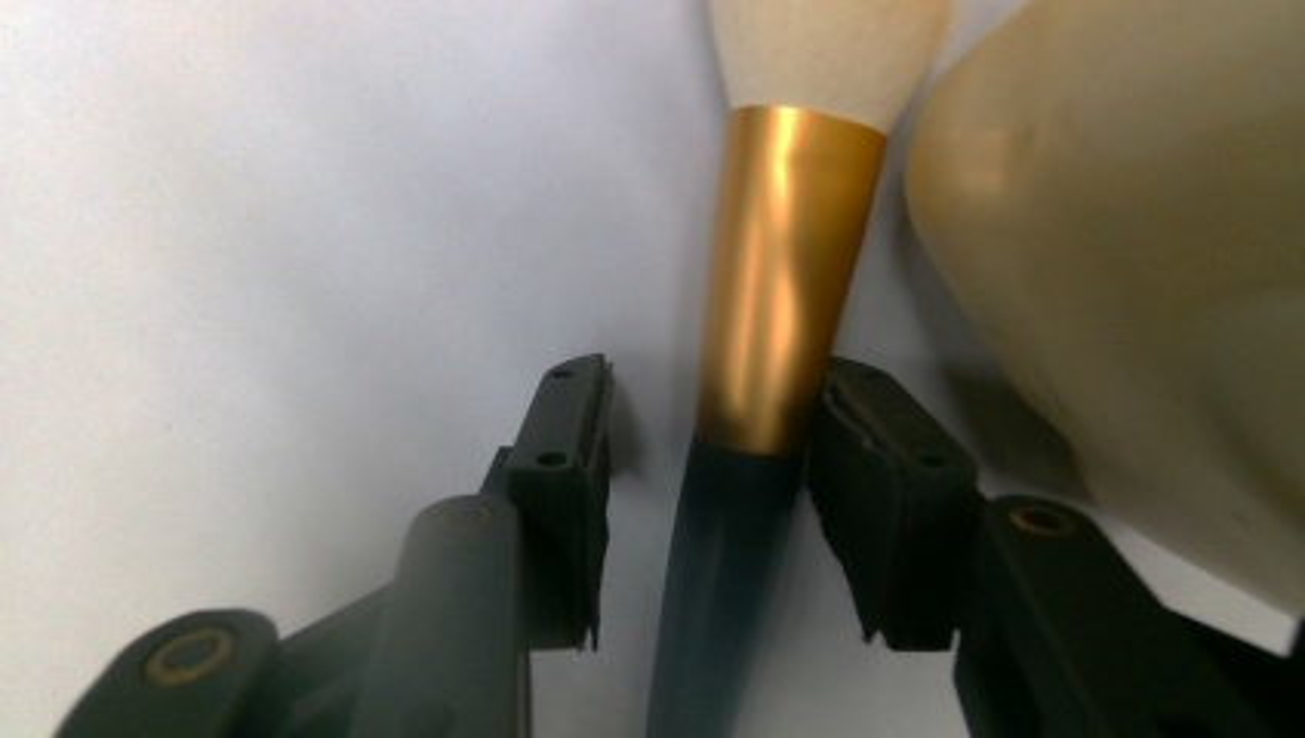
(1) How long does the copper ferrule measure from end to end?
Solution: Maybe 1.8 inches.
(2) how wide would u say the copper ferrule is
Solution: 0.7 inches
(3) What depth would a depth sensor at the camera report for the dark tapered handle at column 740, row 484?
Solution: Roughly 3.7 inches.
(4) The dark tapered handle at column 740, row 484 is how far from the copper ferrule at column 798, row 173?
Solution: About 1.7 inches, straight-line.
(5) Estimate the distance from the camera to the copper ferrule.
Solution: 3.5 inches from the camera.
